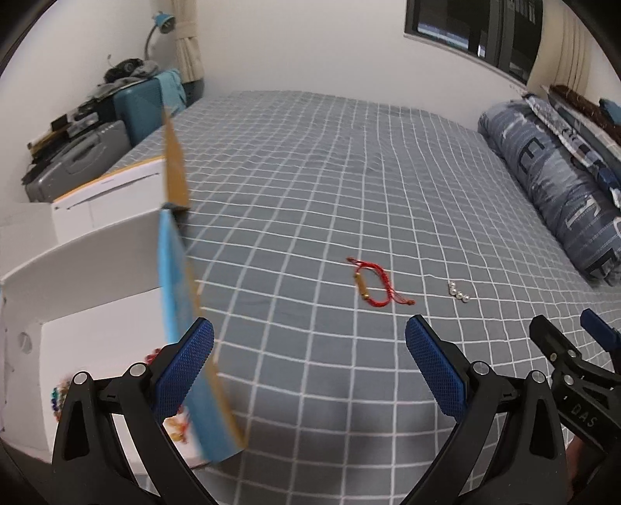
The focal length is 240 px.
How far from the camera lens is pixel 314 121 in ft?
2.531

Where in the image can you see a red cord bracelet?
[370,285]

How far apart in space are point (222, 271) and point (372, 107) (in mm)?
962

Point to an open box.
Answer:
(96, 311)

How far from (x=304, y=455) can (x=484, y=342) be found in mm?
270

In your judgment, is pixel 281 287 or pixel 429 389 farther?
pixel 281 287

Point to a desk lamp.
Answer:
(161, 23)

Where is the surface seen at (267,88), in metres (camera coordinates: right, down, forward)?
(-0.200, -0.806, 0.938)

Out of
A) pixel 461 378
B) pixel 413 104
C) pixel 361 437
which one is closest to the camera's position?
pixel 461 378

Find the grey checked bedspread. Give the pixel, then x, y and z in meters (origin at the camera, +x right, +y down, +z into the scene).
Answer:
[311,194], at (0.004, -0.120, 0.463)

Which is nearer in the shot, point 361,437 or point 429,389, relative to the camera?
point 361,437

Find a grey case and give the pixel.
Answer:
(77, 163)

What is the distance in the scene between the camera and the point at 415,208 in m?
0.464

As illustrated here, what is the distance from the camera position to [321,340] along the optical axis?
0.256 m

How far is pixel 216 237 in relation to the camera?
1.175 feet

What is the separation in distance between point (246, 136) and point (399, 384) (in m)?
0.753

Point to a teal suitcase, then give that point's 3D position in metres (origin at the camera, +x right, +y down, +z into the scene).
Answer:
(143, 105), at (-0.670, -0.606, 0.647)

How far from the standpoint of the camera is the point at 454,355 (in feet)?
0.238

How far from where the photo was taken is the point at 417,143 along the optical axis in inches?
28.62

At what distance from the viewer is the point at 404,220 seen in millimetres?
428

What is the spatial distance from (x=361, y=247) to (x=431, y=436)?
287mm

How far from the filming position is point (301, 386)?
0.222 meters

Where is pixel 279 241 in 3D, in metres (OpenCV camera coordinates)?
(-0.045, -0.020, 0.360)
